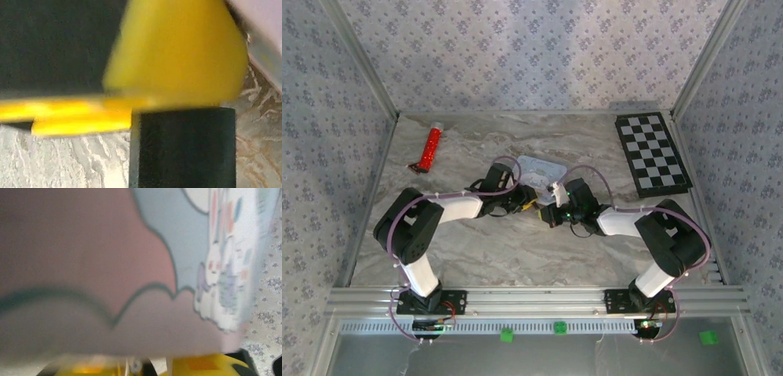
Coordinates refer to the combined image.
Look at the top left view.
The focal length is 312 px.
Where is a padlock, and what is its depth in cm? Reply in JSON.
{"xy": [181, 157], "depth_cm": 7.8}
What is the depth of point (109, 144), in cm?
18.3
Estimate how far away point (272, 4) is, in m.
0.055
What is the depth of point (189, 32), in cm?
6.1
